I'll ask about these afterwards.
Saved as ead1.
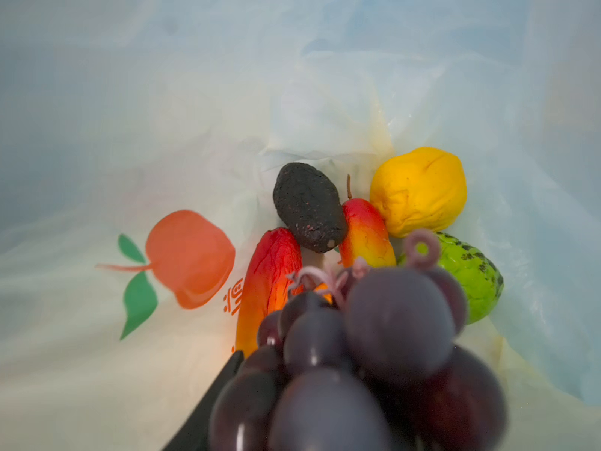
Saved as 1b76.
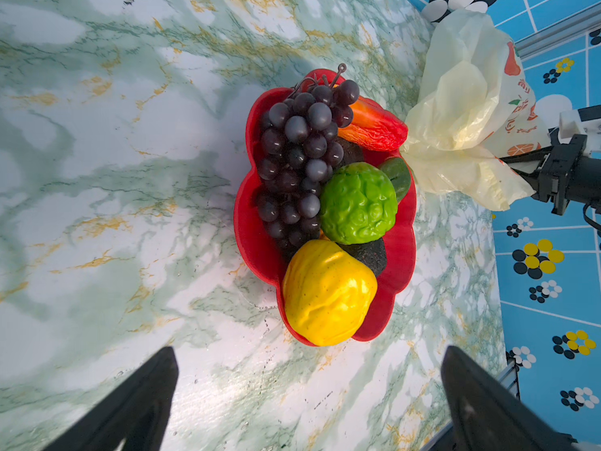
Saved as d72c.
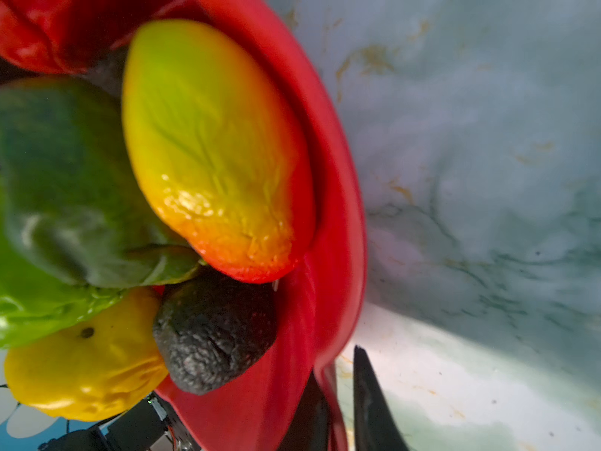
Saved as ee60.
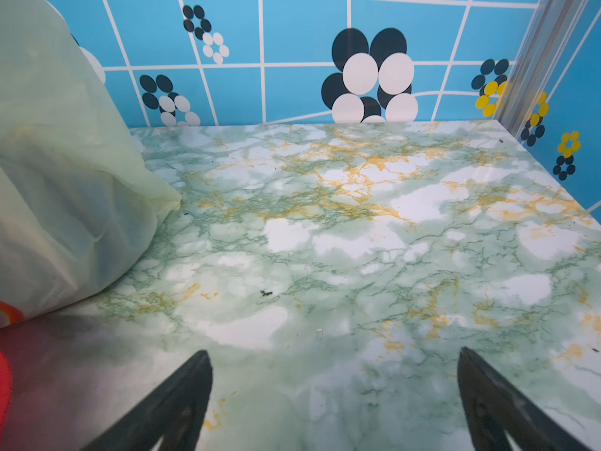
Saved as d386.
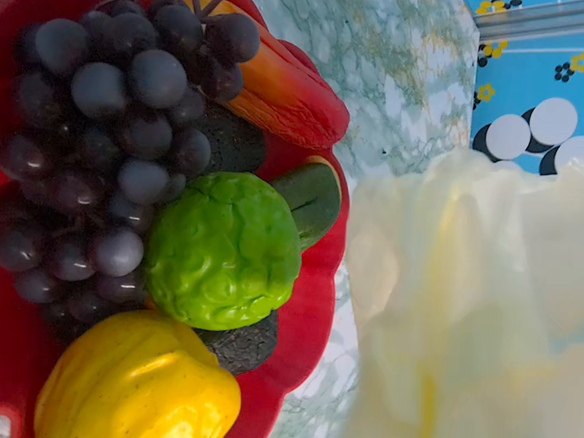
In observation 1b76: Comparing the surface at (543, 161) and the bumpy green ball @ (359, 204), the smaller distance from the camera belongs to the bumpy green ball @ (359, 204).
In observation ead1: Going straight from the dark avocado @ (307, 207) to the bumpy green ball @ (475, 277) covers 12.9cm.
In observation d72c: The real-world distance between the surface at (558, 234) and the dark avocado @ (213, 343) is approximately 12.7cm.
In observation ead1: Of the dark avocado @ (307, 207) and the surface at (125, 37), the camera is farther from the surface at (125, 37).
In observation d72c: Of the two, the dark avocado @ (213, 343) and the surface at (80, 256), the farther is the dark avocado @ (213, 343).
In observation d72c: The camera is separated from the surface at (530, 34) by 5.2cm.
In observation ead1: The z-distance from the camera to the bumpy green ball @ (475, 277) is 18.1cm.
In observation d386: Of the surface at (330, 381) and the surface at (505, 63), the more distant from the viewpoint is the surface at (505, 63).
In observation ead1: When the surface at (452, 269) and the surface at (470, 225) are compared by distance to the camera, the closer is the surface at (452, 269).
